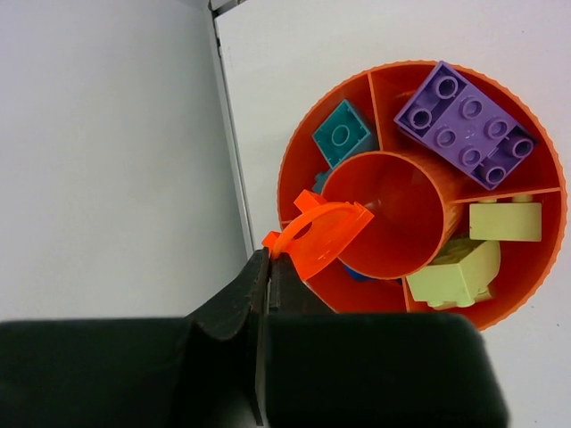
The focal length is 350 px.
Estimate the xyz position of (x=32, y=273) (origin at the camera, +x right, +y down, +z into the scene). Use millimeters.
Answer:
(-204, 47, 275)

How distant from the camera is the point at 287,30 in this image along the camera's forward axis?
1.007 ft

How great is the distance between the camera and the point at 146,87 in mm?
373

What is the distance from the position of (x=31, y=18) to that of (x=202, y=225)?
0.245 m

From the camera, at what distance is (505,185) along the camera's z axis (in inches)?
6.89

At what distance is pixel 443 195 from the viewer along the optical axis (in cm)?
15.2

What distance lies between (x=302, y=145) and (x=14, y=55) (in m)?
0.248

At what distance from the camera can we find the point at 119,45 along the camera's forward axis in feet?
1.150

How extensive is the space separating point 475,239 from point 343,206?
0.284 feet

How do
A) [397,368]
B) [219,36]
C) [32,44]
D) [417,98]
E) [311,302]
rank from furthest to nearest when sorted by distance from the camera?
1. [219,36]
2. [32,44]
3. [417,98]
4. [311,302]
5. [397,368]

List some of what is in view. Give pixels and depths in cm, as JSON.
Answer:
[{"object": "orange bowl", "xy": [520, 292], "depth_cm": 16.3}, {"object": "purple brick", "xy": [465, 125], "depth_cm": 15.9}, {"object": "teal brick", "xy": [344, 134], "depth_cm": 21.5}]

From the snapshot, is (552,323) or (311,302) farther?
(552,323)

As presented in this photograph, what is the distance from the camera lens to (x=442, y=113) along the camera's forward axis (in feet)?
0.517

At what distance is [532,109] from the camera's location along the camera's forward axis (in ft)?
0.722

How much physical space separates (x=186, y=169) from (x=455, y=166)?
305 mm

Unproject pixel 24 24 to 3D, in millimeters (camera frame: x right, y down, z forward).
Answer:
(-217, -156, 285)

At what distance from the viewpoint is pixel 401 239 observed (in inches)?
8.88

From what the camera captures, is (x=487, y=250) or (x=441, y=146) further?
(x=487, y=250)
